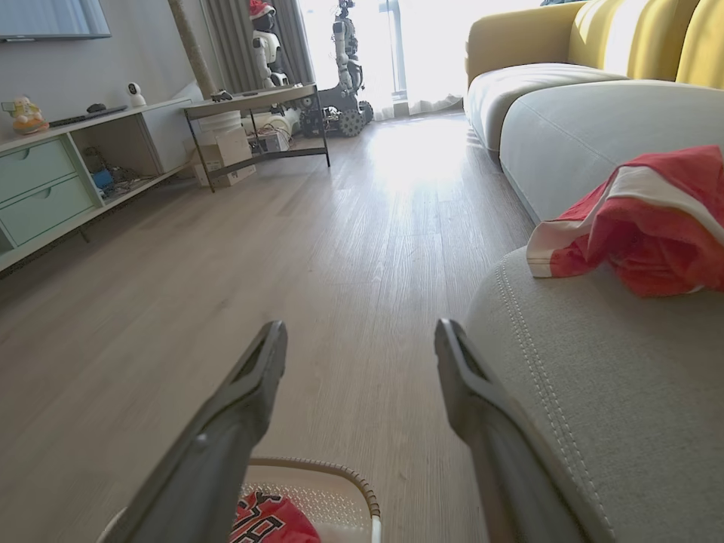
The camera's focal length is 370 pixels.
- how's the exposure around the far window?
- blown out, very bright
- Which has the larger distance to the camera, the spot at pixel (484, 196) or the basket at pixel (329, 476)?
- The spot at pixel (484, 196).
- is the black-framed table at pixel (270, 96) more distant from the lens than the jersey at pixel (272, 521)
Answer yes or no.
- Yes.
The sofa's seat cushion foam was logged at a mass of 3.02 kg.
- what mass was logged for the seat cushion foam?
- 3.02 kg
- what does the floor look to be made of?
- wood or wood-look planks
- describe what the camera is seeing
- A gripper is over a basket holding a red garment in a living room, with another red and white garment on the sofa to the right and a low cabinet on the left.
